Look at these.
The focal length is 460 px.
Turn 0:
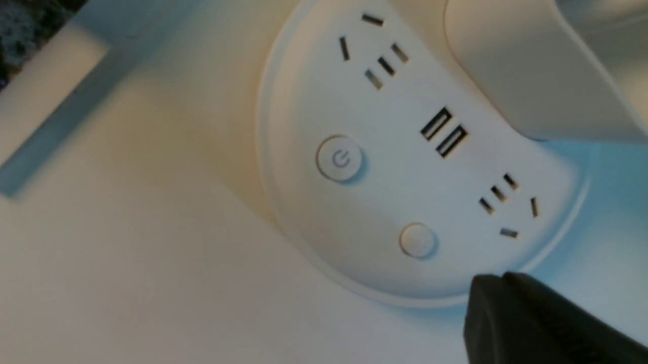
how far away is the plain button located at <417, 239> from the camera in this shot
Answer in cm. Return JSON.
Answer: {"result_cm": 16.3}
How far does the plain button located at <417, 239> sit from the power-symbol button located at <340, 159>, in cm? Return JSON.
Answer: {"result_cm": 4.0}
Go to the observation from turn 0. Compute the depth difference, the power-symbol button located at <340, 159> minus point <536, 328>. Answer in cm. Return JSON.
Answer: {"result_cm": 6.7}
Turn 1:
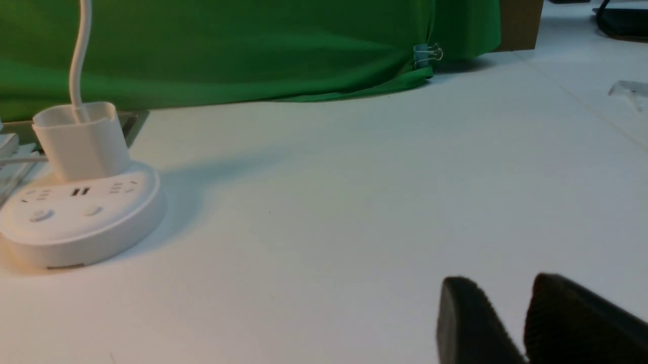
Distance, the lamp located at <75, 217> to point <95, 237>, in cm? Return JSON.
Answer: {"result_cm": 2.9}
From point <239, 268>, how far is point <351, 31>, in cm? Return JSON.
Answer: {"result_cm": 39.5}
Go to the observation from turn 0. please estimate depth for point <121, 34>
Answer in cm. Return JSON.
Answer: {"result_cm": 16.6}
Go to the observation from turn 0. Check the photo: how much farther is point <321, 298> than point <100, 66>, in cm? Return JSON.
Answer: {"result_cm": 2.7}
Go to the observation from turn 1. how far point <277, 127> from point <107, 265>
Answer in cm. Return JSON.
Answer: {"result_cm": 27.1}
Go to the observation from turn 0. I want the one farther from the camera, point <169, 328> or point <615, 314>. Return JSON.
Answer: {"result": "point <615, 314>"}
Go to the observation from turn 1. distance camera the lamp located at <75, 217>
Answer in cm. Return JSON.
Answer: {"result_cm": 37.6}
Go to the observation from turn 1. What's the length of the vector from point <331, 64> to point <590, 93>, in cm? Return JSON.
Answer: {"result_cm": 34.6}
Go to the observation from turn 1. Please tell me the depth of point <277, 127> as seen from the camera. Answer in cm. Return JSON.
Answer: {"result_cm": 57.5}
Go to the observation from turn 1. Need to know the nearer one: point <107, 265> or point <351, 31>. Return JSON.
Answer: {"result": "point <107, 265>"}
